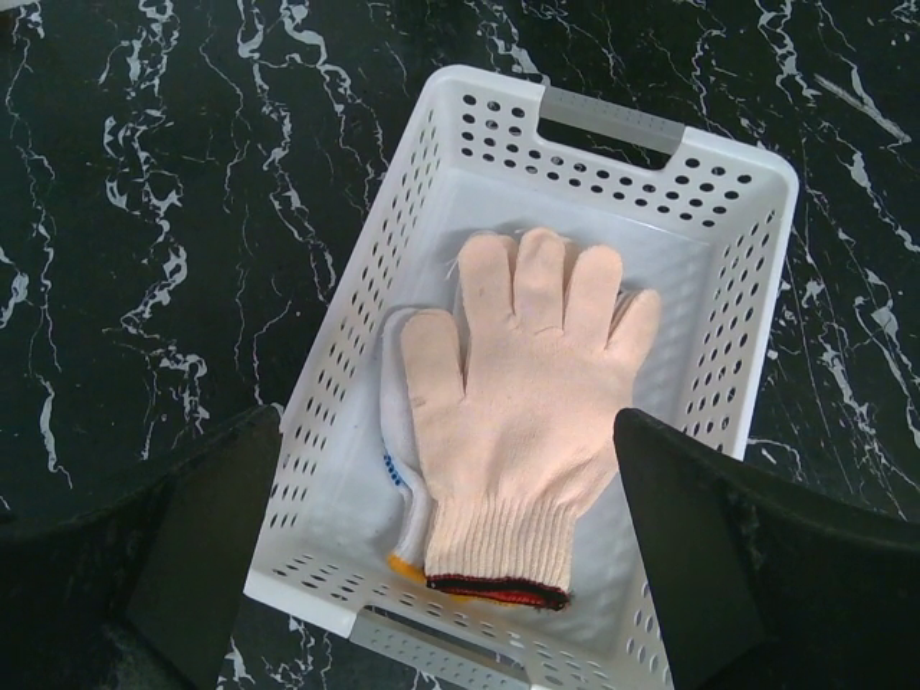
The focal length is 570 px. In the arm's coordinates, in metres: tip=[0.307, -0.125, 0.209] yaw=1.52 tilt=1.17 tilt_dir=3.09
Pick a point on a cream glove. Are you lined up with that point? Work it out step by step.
Cream glove: at (512, 434)
Going straight down, the gripper lands at: (444, 475)
Gap right in the picture ≈ 0.037 m
Gap up in the picture ≈ 0.022 m
Picture right, in the arm's axes = (cos(yaw), sin(yaw)) = (cos(1.52), sin(1.52)) = (0.051, 0.999)
Picture up, in the arm's axes = (-sin(yaw), cos(yaw)) = (-0.999, 0.051)
Move = gap right × picture right + gap up × picture up = 0.037 × (0.051, 0.999) + 0.022 × (-0.999, 0.051) = (-0.020, 0.038) m
New position = tip + move = (0.307, -0.125) + (-0.020, 0.038) = (0.287, -0.087) m
Length of the move = √((-0.020)² + 0.038²) = 0.043 m
Lined up (within 0.02 m)? 0.043 ≥ 0.02, so no
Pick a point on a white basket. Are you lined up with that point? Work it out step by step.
White basket: at (697, 229)
Going straight down, the gripper lands at: (444, 475)
Gap right in the picture ≈ 0.162 m
Gap up in the picture ≈ 0.157 m
Picture right, in the arm's axes = (cos(yaw), sin(yaw)) = (cos(1.52), sin(1.52)) = (0.051, 0.999)
Picture up, in the arm's axes = (-sin(yaw), cos(yaw)) = (-0.999, 0.051)
Move = gap right × picture right + gap up × picture up = 0.162 × (0.051, 0.999) + 0.157 × (-0.999, 0.051) = (-0.149, 0.170) m
New position = tip + move = (0.307, -0.125) + (-0.149, 0.170) = (0.158, 0.045) m
Length of the move = √((-0.149)² + 0.170²) = 0.226 m
Lined up (within 0.02 m)? 0.226 ≥ 0.02, so no
